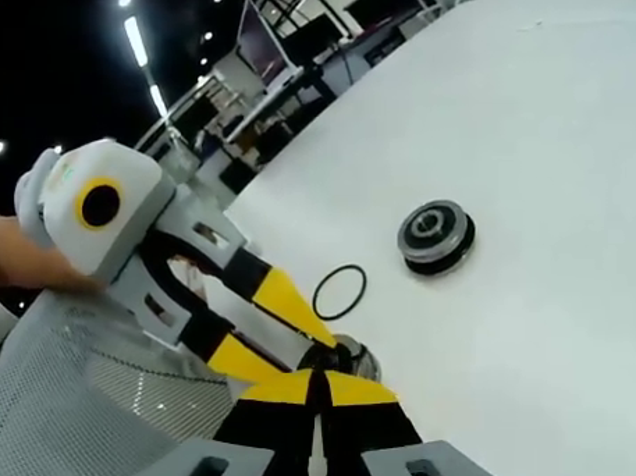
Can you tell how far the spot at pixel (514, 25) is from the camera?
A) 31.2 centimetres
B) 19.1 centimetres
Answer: A
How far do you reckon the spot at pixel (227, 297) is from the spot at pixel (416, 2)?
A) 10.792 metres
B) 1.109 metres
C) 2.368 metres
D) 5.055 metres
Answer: C
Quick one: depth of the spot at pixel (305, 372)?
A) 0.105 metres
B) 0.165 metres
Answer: A
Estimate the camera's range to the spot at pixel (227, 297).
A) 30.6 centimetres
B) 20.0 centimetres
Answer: A
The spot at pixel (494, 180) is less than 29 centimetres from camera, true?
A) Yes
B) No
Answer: A
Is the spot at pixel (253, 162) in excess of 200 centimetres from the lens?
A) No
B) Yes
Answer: B
